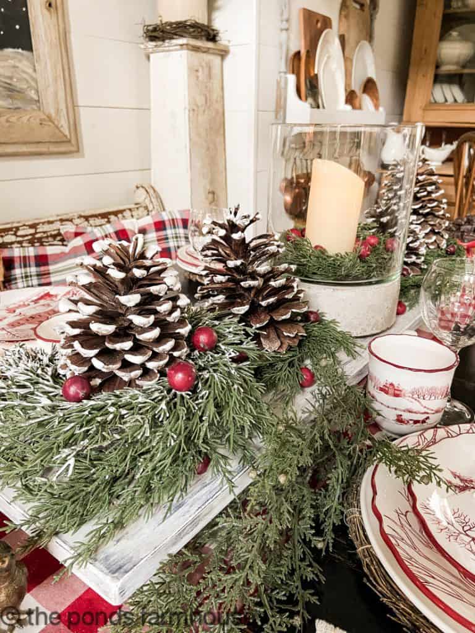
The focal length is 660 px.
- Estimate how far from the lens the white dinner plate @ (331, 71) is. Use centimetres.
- Around 213.5 cm.
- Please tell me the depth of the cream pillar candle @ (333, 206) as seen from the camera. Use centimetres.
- Around 91.3 cm.
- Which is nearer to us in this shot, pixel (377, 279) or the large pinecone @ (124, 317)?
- The large pinecone @ (124, 317).
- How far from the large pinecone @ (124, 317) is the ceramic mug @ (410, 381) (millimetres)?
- Around 333 mm.
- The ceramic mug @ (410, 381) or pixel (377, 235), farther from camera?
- Pixel (377, 235).
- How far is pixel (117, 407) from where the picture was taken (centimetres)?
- Around 63.8 cm.
